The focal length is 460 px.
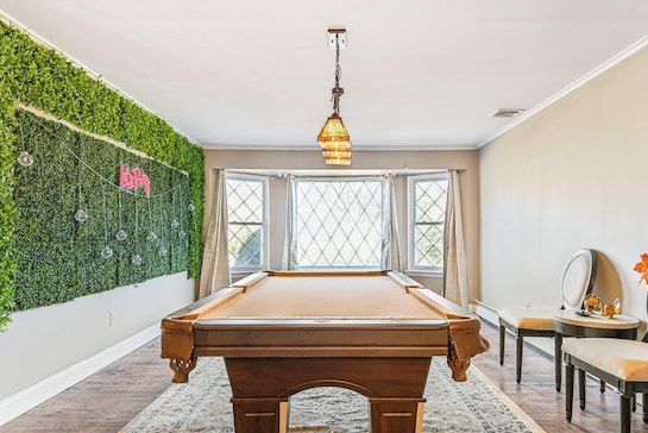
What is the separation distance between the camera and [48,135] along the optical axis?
300 cm

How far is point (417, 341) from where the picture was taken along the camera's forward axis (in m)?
1.60

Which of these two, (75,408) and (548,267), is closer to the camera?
(75,408)

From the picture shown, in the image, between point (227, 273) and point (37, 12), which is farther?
point (227, 273)

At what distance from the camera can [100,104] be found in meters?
3.62

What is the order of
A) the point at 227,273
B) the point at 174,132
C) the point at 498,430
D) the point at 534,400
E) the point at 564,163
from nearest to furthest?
the point at 498,430, the point at 534,400, the point at 564,163, the point at 174,132, the point at 227,273

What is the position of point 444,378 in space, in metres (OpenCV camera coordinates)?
(0.89, 1.20, 3.38)

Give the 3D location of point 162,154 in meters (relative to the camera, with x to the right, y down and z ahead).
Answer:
(-1.65, -0.64, 4.84)

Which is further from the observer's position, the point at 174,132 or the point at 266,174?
the point at 266,174

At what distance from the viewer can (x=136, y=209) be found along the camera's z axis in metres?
4.25

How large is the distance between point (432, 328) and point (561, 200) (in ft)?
9.15

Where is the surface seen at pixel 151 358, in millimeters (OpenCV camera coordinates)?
(-1473, 1218, 4006)

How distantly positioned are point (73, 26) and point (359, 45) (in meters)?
1.65

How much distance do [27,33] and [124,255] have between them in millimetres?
1839

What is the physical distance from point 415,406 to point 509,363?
2439 millimetres

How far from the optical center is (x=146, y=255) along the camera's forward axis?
14.7ft

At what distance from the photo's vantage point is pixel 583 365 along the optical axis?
2.41 m

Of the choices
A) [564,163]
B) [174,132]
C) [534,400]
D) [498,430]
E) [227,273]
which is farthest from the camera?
[227,273]

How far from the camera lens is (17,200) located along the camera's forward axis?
2.69 meters

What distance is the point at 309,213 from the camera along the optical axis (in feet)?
22.1

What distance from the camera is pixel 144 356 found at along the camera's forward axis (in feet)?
13.4

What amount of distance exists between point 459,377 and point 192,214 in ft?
15.6

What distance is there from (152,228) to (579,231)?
381 centimetres
